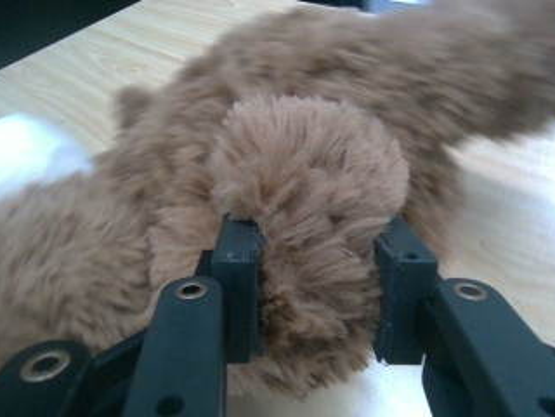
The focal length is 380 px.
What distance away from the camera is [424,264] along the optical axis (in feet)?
0.239

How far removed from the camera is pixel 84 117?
1.122 ft

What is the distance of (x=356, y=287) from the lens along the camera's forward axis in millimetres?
82

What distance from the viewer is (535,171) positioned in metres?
0.228

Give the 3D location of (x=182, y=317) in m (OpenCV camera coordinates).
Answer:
(-0.016, 0.018, 0.062)

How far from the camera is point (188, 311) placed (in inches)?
2.49

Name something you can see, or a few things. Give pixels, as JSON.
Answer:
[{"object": "round furry paw", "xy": [307, 226]}]

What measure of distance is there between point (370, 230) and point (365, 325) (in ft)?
0.069

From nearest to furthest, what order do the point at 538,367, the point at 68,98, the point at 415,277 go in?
the point at 538,367 < the point at 415,277 < the point at 68,98

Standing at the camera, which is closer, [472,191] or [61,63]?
[472,191]

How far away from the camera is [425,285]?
7.4cm

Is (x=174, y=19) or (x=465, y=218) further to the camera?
(x=174, y=19)

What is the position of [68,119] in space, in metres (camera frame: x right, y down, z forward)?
(-0.192, -0.082, 0.343)

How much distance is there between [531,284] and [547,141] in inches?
4.43

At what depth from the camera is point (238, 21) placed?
1.427 feet

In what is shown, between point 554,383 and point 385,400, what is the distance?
12.2 cm

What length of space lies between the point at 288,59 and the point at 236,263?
3.74 inches

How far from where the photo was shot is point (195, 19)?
0.458 meters
